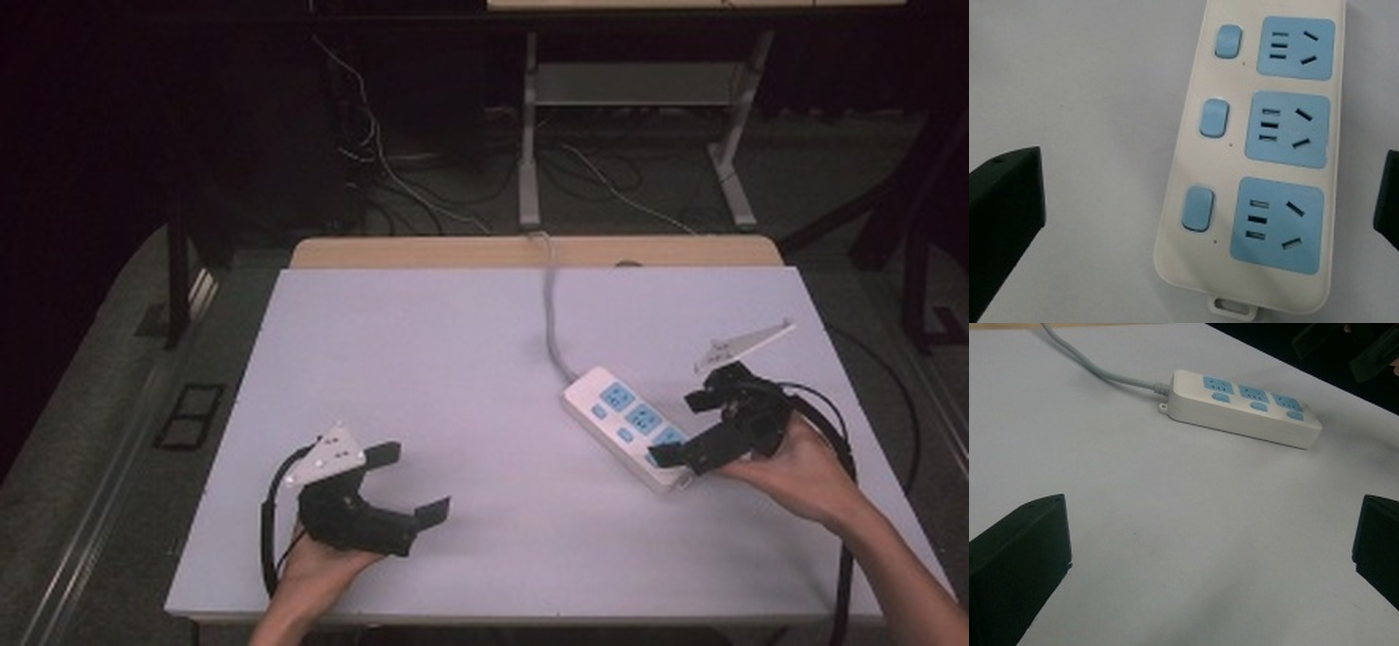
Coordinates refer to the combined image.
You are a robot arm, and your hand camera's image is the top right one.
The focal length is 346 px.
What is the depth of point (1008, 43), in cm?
24.3
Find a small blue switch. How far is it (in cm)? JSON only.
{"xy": [1214, 116], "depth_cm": 16.0}
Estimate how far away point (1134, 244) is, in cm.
17.6
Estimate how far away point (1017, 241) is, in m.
0.080
